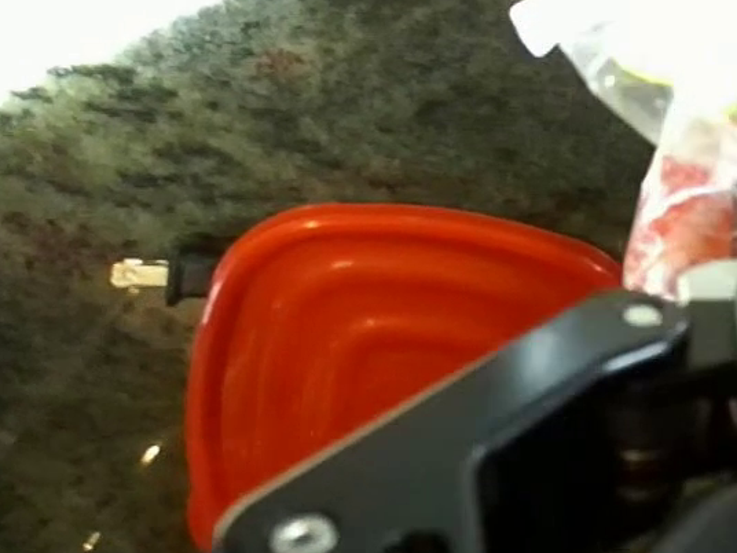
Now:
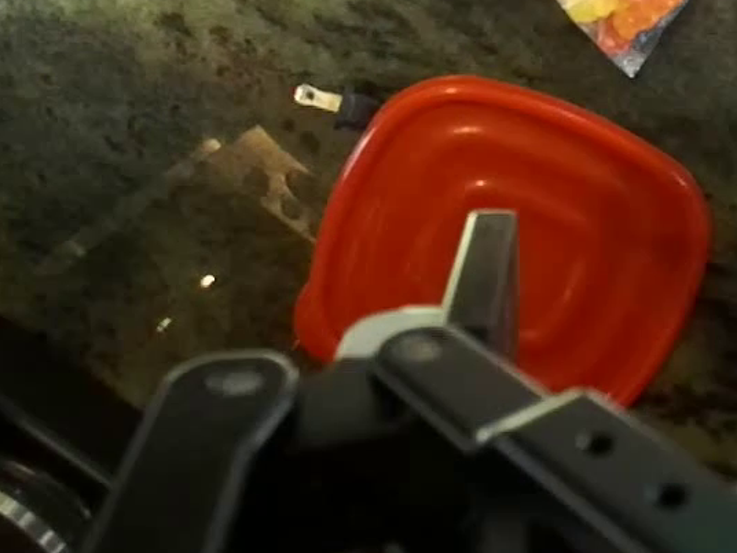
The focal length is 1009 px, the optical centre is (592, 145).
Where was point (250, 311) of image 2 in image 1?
[151, 525]
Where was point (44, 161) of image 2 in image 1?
out of view
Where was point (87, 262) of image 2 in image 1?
out of view
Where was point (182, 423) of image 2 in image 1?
on the gripper
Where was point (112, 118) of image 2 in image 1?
out of view
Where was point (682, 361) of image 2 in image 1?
hidden
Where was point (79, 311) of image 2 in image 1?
out of view
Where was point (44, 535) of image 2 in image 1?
out of view
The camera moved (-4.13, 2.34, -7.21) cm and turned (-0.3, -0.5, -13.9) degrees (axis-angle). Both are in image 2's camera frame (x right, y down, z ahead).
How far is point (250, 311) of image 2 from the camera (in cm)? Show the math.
In image 1: (151, 525)
Lens distortion: small
With the camera's turn undone = (151, 525) rotated by (0.3, 0.5, 13.9) degrees = (85, 402)
Disparity in x = 85 - 250 = -165 px
Pixels from centre = 85 - 592 = -507 px
Depth = (focal length * move right - pixels from centre * move ahead) / disparity = (1009 * (-4.13) - (-507) * (-7.21)) / (-165) = (-4167.17 - 3655.47) / (-165) = -7822.64 / (-165) = 47.4 cm
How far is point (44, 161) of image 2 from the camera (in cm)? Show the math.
In image 1: out of view, so can't triangulate
Depth ~ 45.8 cm
